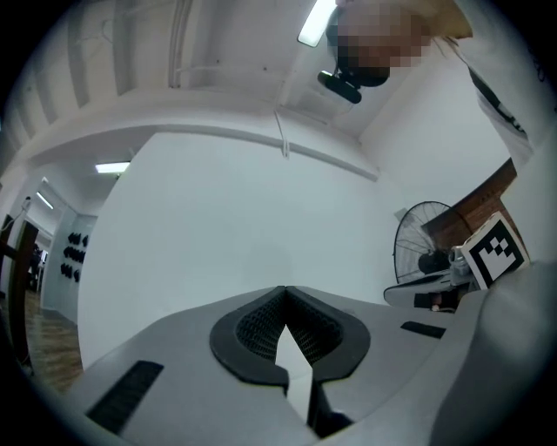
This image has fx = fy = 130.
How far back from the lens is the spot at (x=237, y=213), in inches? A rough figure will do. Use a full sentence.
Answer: The depth of the spot at (x=237, y=213) is 23 in.
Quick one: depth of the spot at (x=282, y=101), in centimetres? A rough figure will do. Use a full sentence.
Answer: The camera is separated from the spot at (x=282, y=101) by 147 cm.
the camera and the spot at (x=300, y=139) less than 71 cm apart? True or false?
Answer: false
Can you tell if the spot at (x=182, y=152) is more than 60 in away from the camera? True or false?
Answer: false
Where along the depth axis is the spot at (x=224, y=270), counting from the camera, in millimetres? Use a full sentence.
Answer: The distance between the lens and the spot at (x=224, y=270) is 456 mm.
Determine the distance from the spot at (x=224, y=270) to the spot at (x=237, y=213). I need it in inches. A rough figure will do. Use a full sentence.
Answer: The 3D distance between the spot at (x=224, y=270) and the spot at (x=237, y=213) comes to 10 in.
